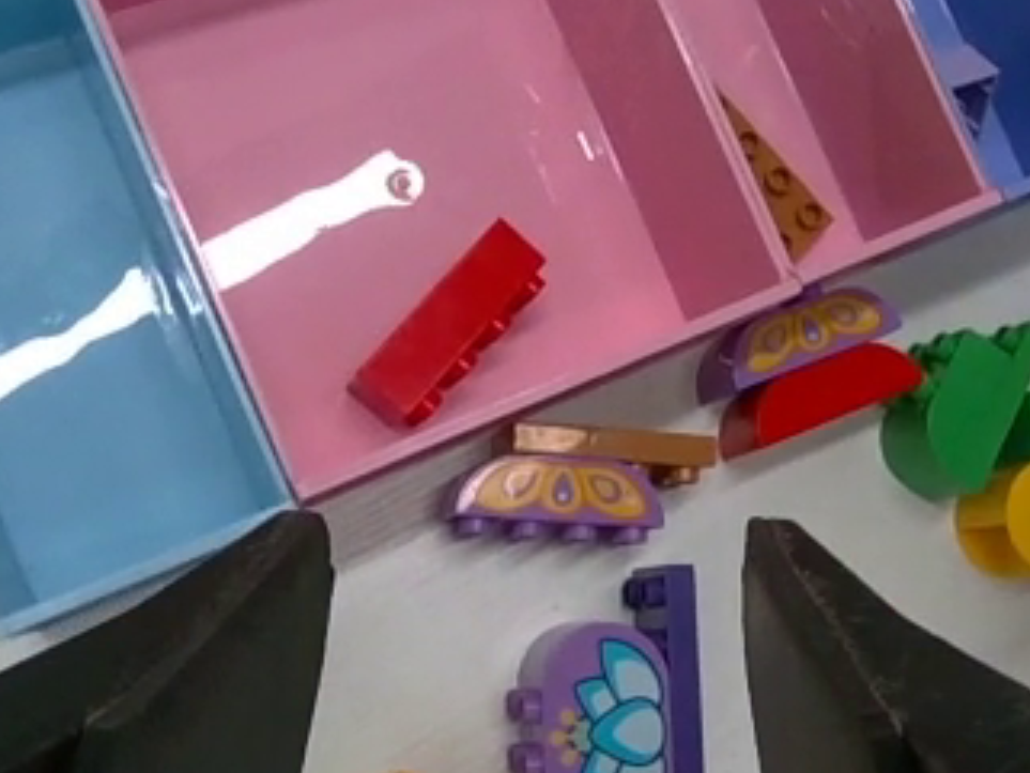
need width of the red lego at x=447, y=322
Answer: 2.3 cm.
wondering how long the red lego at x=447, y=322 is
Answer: 6.8 cm.
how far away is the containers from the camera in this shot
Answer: 37.3 cm.
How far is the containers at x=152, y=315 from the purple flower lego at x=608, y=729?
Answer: 18.0 cm.
